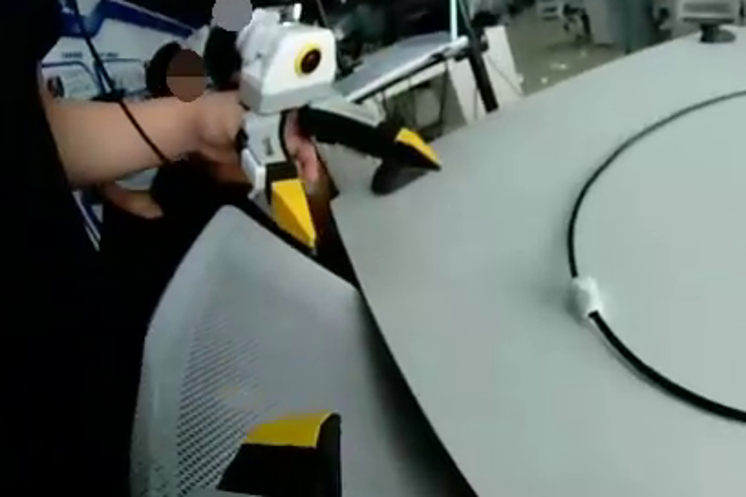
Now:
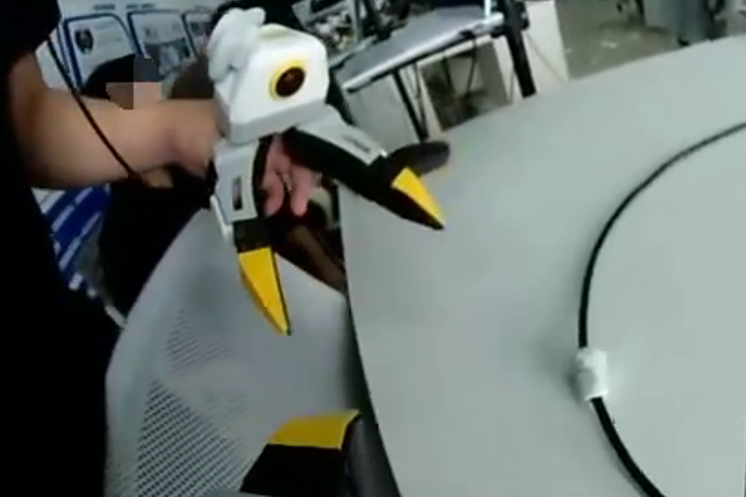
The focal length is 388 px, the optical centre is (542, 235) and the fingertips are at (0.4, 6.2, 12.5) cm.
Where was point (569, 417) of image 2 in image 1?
[571, 332]
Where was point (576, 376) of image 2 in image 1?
[573, 300]
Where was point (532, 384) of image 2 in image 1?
[534, 313]
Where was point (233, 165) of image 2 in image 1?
[261, 130]
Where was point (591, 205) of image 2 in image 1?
[564, 182]
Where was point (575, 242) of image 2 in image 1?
[554, 209]
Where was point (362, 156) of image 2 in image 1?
[368, 121]
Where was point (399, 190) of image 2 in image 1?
[402, 143]
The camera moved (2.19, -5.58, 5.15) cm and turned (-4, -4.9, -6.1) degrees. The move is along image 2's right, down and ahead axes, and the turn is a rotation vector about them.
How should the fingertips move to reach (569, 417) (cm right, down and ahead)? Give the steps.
Same point in image 1: (571, 332)
Lens distortion: too large to triangulate
Estimated depth ≈ 21.2 cm
Right of the camera ≈ 1.6 cm
Down from the camera ≈ 10.8 cm
Offset = (right, down, depth) - fingertips = (1.6, 10.8, 21.2) - (0.4, 6.2, 12.5) = (1.2, 4.6, 8.7) cm
Would the fingertips close on that exact spot? no
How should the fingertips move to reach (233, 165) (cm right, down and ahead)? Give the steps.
Same point in image 1: (261, 130)
Lens distortion: too large to triangulate
Estimated depth ≈ 16.5 cm
Right of the camera ≈ -17.5 cm
Down from the camera ≈ -4.0 cm
Offset = (right, down, depth) - fingertips = (-17.5, -4.0, 16.5) - (0.4, 6.2, 12.5) = (-17.9, -10.2, 4.0) cm
Would the fingertips close on that exact spot? no
